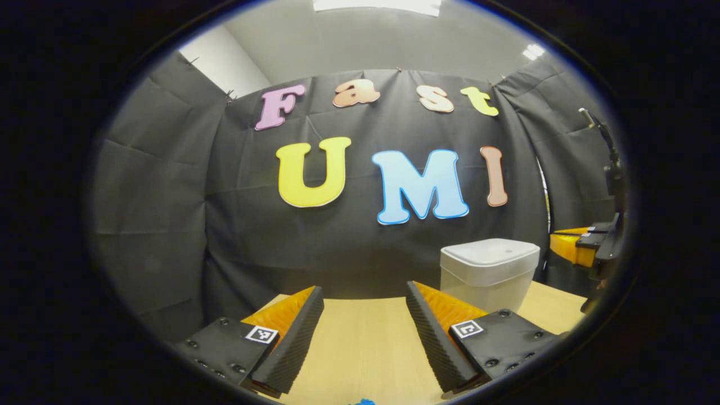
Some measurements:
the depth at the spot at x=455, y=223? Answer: 686 millimeters
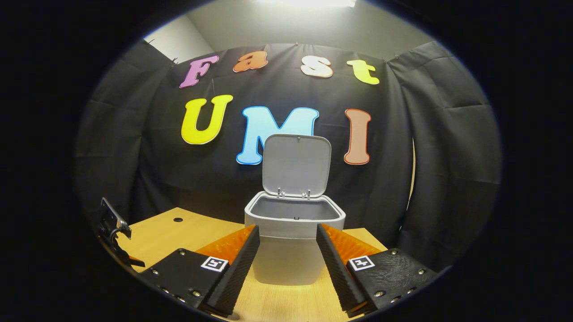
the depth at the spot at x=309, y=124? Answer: 576 millimeters
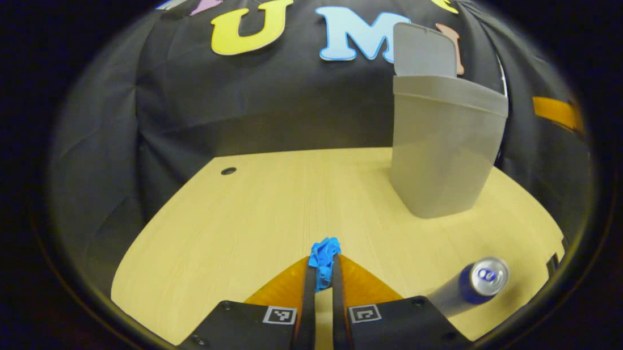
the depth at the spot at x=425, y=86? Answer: 215 millimeters
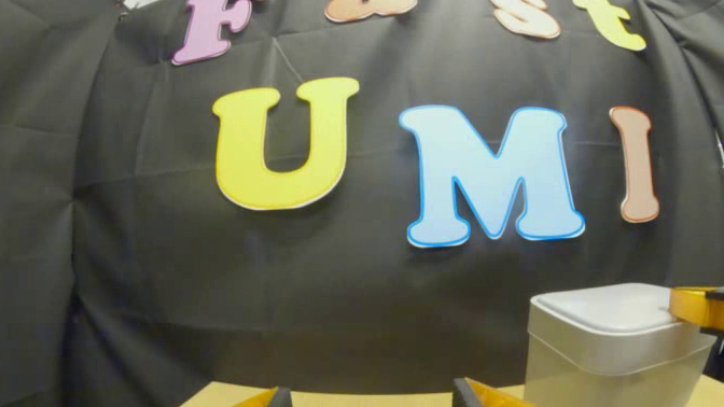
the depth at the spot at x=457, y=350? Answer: 664 millimeters
